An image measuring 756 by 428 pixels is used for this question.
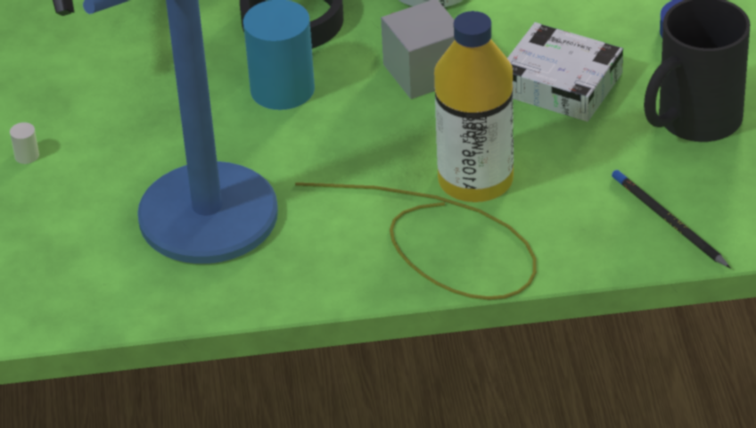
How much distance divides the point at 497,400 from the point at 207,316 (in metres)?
1.247

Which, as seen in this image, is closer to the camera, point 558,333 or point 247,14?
point 247,14

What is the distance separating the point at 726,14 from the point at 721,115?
0.084 meters

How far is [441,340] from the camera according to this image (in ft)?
10.595

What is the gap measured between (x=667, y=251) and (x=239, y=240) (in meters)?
0.344

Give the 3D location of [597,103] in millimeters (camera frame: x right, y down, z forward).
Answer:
(188, -94, 2103)

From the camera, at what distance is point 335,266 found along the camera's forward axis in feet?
6.494

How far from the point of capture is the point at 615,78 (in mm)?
2126

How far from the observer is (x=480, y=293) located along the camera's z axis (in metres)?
1.949

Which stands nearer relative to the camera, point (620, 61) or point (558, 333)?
point (620, 61)

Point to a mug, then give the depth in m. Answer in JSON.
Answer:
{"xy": [701, 70], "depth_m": 2.018}

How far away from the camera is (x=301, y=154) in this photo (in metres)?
2.080

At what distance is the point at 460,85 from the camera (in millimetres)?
1950

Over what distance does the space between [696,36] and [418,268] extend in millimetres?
325

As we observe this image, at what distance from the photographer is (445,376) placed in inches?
125.24

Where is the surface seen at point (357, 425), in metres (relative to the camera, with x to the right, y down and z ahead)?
(-0.025, 0.268, 3.125)

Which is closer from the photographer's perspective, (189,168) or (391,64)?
(189,168)

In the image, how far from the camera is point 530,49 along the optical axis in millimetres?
2124
